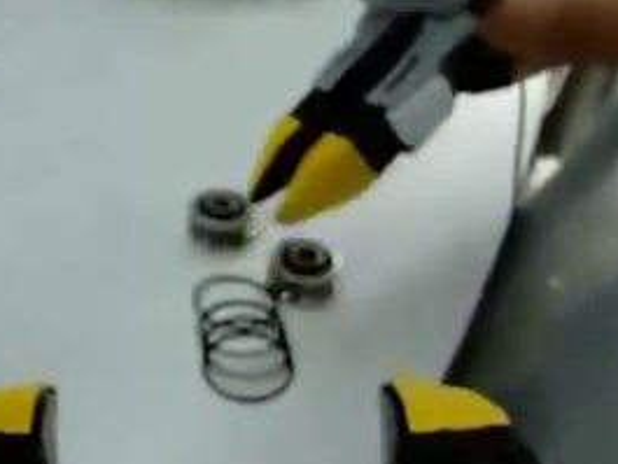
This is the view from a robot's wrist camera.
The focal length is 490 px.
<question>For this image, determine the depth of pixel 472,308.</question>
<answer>Estimated at 29.8 centimetres.</answer>
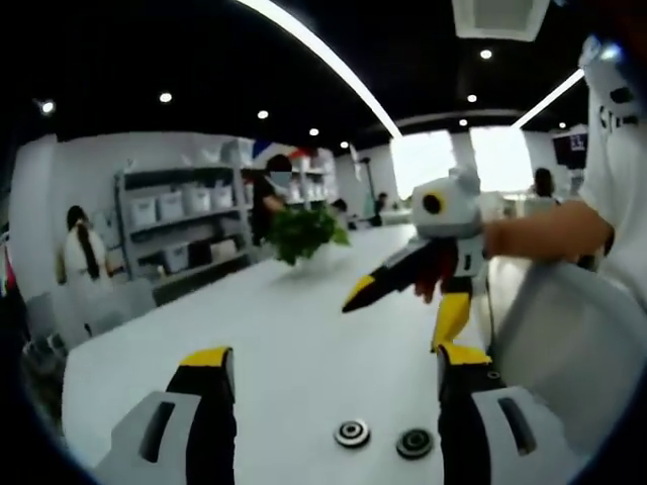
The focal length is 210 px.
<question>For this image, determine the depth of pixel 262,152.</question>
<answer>Estimated at 340.8 centimetres.</answer>
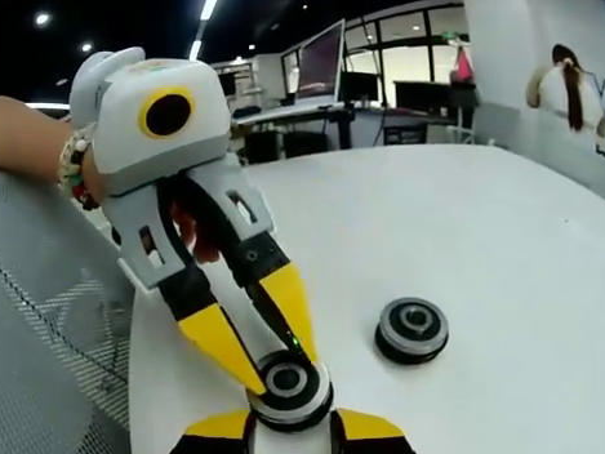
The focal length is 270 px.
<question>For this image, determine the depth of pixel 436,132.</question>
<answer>Estimated at 198.9 centimetres.</answer>
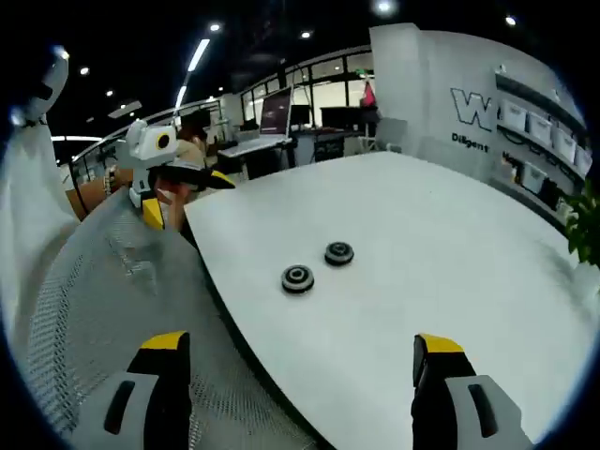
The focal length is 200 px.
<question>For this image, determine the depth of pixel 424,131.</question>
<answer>Estimated at 91.6 centimetres.</answer>
